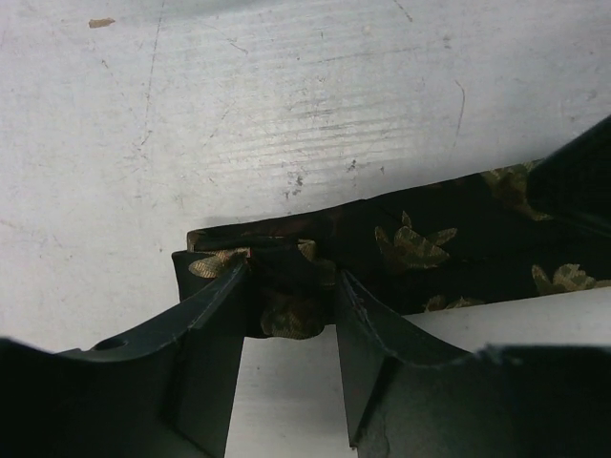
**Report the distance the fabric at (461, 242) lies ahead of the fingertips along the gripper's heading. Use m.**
0.005 m

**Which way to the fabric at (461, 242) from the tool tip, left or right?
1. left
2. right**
2

